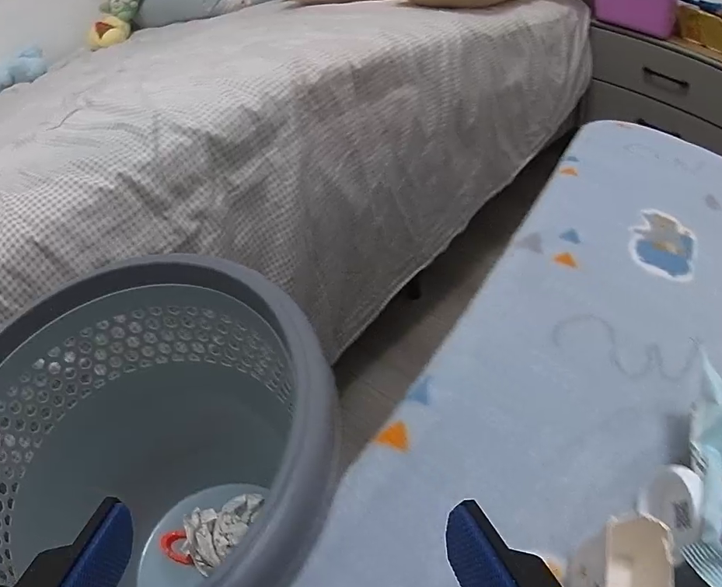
In this image, the depth of the spot at pixel (111, 483) is roughly 0.355 m.
The actual distance between the spot at pixel (566, 544) and the spot at pixel (125, 435) is close to 0.345 m.
The actual distance between the spot at pixel (148, 296) and the spot at pixel (238, 348) is close to 0.073 m.
Of the spot at pixel (355, 388) and the spot at pixel (125, 435), the one nearer the lens is the spot at pixel (125, 435).
The spot at pixel (238, 348) sits 0.309 m from the camera.
Looking at the spot at pixel (148, 296) and the spot at pixel (615, 133), the camera sits closer to the spot at pixel (148, 296).
